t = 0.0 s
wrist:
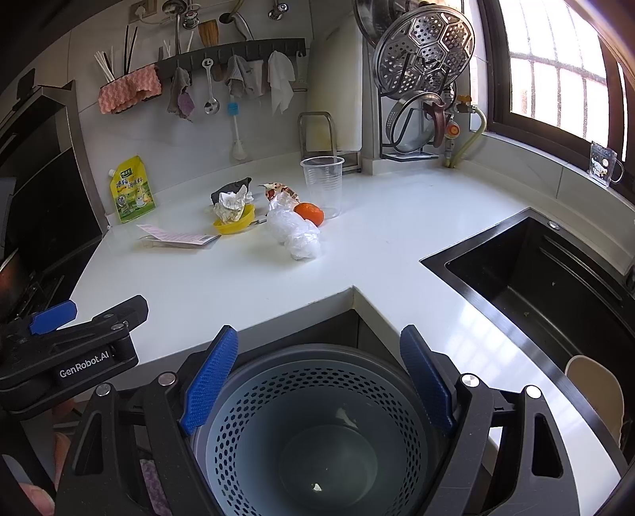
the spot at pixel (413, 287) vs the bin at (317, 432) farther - the bin at (317, 432)
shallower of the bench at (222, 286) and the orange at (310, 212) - the bench
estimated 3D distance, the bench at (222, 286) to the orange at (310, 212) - 166 millimeters
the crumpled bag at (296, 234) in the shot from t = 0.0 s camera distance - 299 millimeters
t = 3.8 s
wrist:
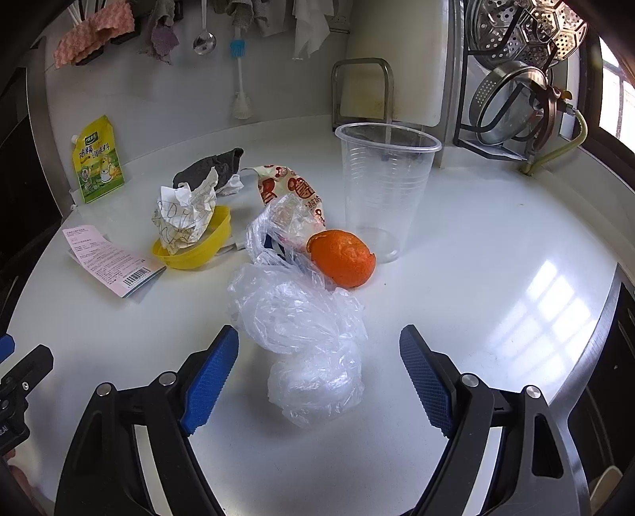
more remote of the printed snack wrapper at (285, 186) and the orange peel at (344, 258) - the printed snack wrapper
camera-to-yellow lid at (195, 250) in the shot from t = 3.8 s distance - 169 millimeters
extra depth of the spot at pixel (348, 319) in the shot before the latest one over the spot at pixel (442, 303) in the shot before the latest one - 84 millimeters
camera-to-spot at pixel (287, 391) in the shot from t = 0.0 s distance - 321 millimeters
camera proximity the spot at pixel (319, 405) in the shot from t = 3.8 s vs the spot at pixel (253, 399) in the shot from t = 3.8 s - the spot at pixel (319, 405) in the shot from t = 3.8 s
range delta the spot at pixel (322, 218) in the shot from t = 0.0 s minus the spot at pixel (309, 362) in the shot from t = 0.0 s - 79 millimeters
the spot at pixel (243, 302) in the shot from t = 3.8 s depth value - 110 millimeters
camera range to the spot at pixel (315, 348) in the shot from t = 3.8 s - 100 millimeters
